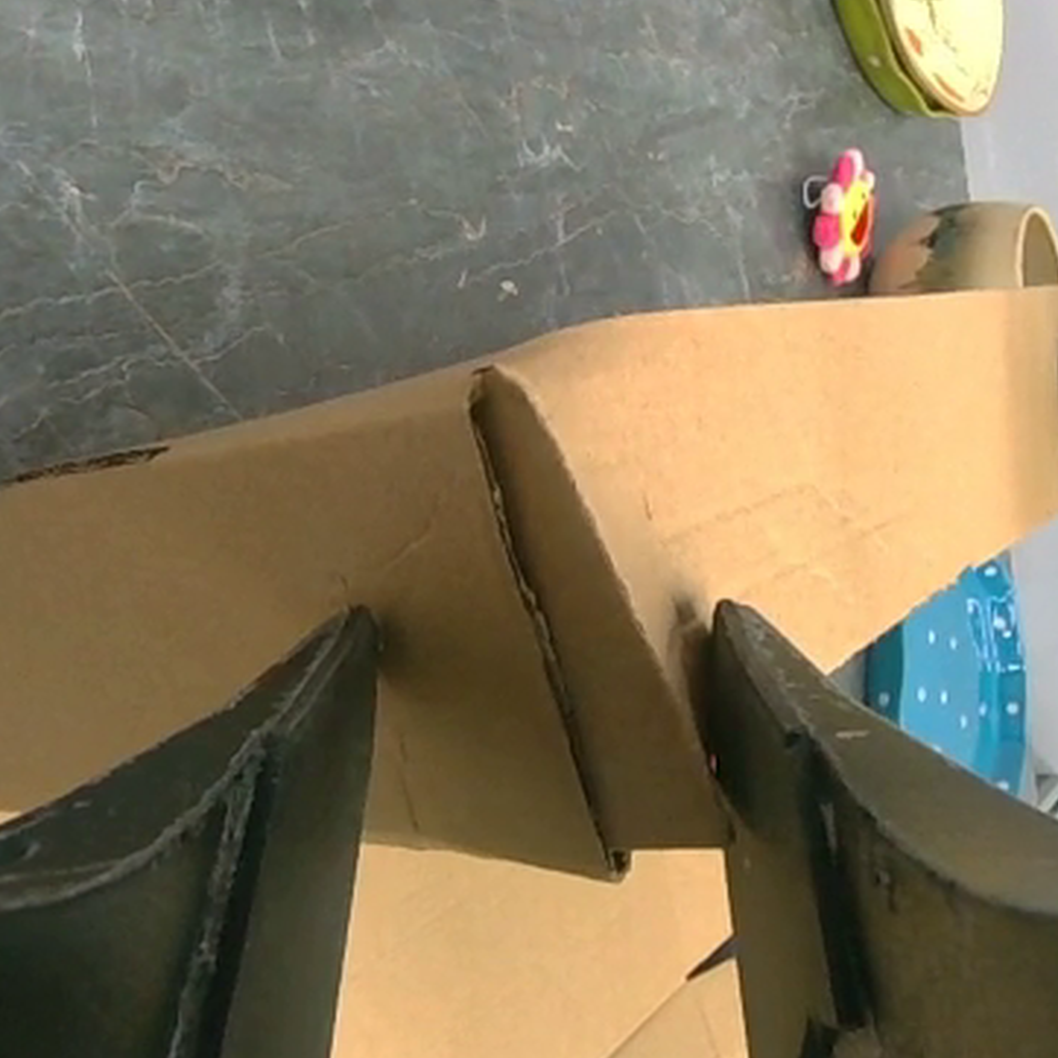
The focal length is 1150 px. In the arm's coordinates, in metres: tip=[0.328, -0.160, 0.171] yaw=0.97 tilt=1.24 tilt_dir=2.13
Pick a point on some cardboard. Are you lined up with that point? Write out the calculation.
Cardboard: pixel (545, 510)
Where the gripper would land if it went straight down: (538, 621)
Offset right in the image ≈ -0.014 m
Offset up in the image ≈ 0.011 m
Image right, in the arm's axes = (cos(yaw), sin(yaw)) = (cos(0.97), sin(0.97)) = (0.565, 0.825)
Image up, in the arm's axes = (-sin(yaw), cos(yaw)) = (-0.825, 0.565)
Move = offset right · image right + offset up · image up = -0.014 · (0.565, 0.825) + 0.011 · (-0.825, 0.565) = (-0.017, -0.005) m
Target = tip + move = (0.328, -0.160) + (-0.017, -0.005) = (0.311, -0.165) m
Distance to move = √((-0.017)² + (-0.005)²) = 0.018 m
Lined up (within 0.02 m)? 0.018 < 0.02, so yes
